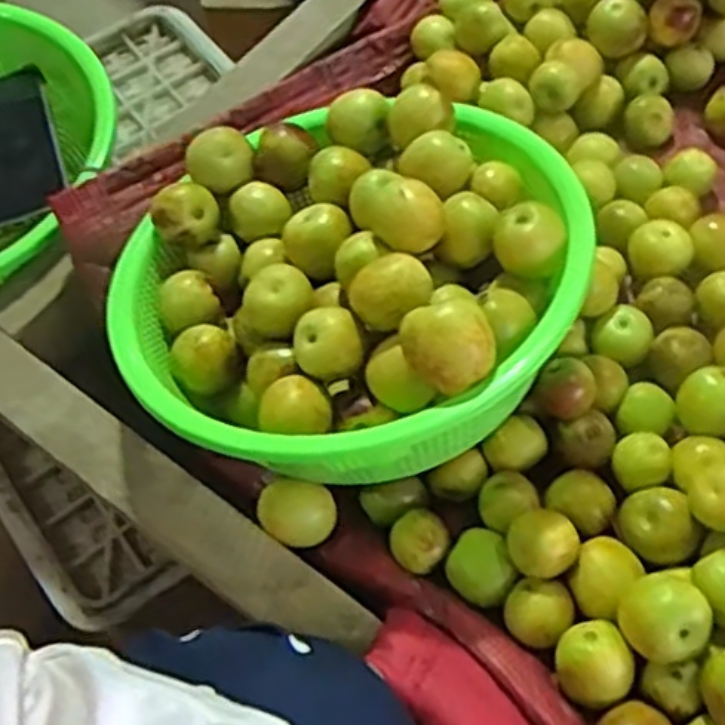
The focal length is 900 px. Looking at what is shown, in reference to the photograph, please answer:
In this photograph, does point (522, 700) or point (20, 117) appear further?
point (20, 117)

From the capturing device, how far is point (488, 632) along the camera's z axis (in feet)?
1.52

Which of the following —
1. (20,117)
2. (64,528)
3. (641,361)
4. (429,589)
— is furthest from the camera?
(20,117)

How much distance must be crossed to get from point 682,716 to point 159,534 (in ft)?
0.98

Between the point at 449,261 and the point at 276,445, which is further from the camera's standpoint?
the point at 449,261

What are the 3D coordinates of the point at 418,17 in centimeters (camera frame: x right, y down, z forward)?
(4.3, -26.4, 68.4)

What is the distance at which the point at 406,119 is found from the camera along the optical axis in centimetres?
54.1

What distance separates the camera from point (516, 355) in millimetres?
437

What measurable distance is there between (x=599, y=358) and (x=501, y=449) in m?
0.08

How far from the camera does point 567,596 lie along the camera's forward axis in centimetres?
46.8

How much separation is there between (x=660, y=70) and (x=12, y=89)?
50.0 cm

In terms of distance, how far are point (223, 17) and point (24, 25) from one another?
35.2 centimetres

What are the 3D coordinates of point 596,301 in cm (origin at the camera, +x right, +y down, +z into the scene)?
(14.3, -3.7, 54.0)

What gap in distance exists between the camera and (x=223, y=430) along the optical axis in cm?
45.2

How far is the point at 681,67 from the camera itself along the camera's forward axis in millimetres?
650

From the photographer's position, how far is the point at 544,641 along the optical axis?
46.3cm

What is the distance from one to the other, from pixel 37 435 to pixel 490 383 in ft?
0.92

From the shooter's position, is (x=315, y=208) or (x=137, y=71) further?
(x=137, y=71)

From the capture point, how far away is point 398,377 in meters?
0.46

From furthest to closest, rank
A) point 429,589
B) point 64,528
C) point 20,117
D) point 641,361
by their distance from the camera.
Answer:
point 20,117 → point 64,528 → point 641,361 → point 429,589

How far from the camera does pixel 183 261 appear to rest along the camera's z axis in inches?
21.97

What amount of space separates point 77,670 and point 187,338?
23.3 cm

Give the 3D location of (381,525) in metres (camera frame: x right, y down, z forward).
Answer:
(0.011, 0.093, 0.515)
